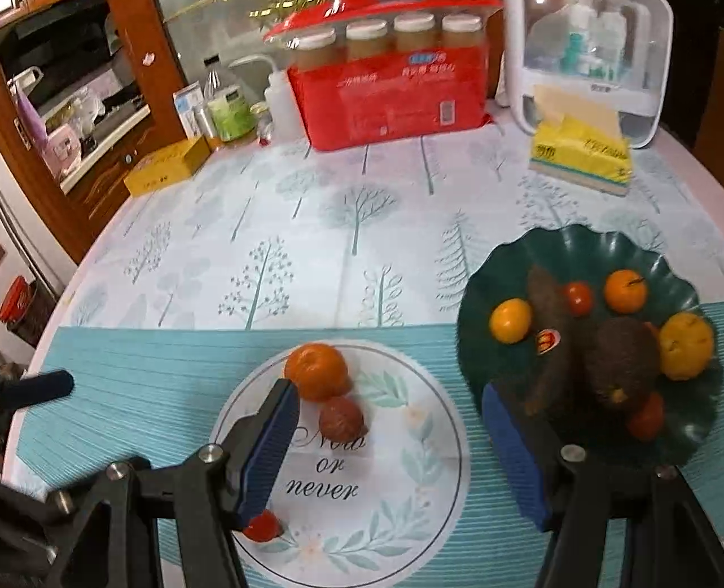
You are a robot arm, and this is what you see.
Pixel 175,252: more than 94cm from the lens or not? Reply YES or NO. NO.
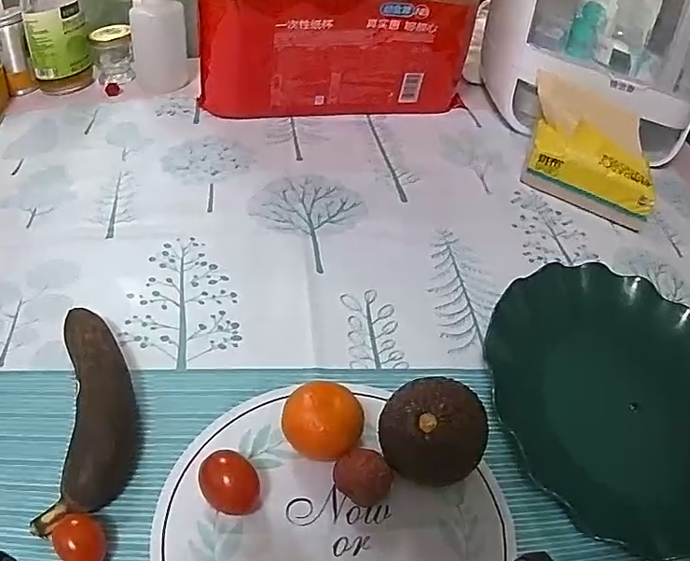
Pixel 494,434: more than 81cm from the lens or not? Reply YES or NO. NO.
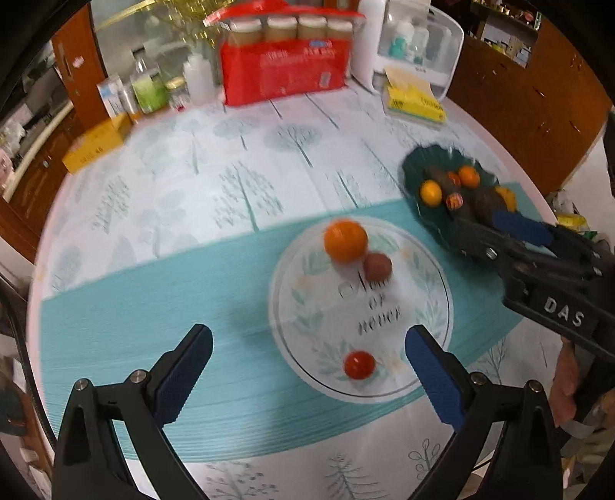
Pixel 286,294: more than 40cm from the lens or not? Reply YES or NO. NO.
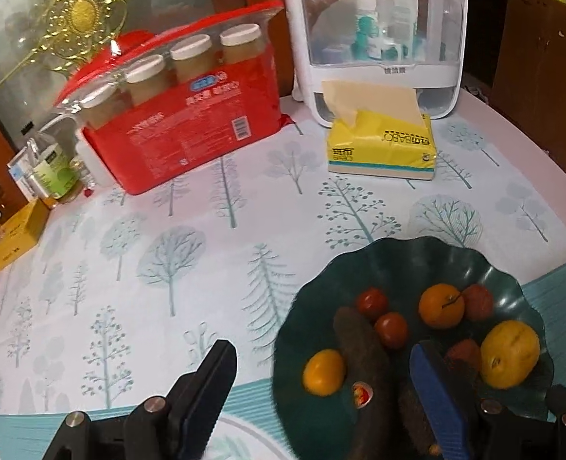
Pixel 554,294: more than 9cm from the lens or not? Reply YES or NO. YES.
